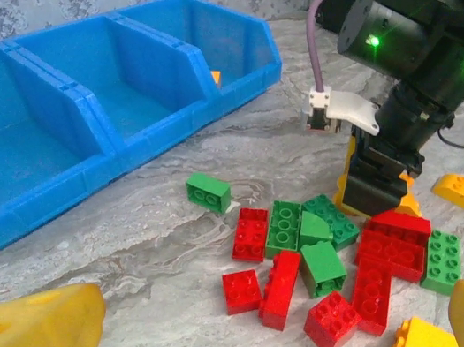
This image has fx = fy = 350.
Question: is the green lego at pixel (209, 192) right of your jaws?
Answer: no

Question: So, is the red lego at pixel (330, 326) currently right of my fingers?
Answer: yes

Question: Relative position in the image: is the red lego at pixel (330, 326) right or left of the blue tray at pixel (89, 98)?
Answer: right

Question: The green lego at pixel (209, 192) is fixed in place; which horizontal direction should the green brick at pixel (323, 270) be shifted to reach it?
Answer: left

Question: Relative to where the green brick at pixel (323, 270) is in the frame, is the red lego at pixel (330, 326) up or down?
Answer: down

